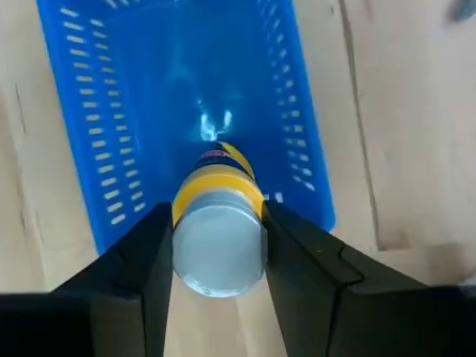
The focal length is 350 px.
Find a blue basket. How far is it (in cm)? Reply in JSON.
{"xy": [174, 46], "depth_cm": 21.2}
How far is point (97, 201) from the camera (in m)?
0.178
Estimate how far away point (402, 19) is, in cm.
18.8
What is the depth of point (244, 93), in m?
0.206
